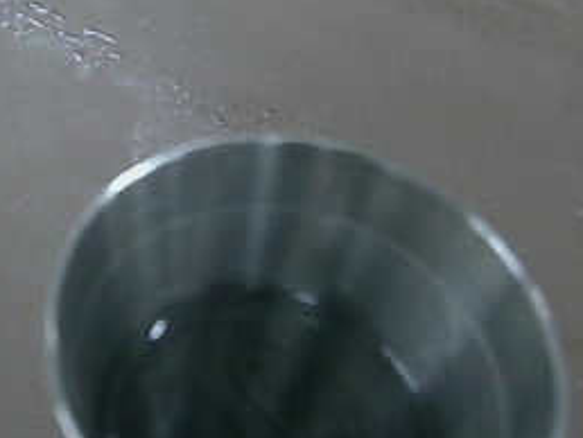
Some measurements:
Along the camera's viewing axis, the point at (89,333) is 0.104 m out.
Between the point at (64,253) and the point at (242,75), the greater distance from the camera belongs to the point at (242,75).
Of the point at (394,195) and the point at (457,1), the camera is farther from the point at (457,1).
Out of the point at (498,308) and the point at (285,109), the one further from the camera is the point at (285,109).
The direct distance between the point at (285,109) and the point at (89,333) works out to 0.181 m.
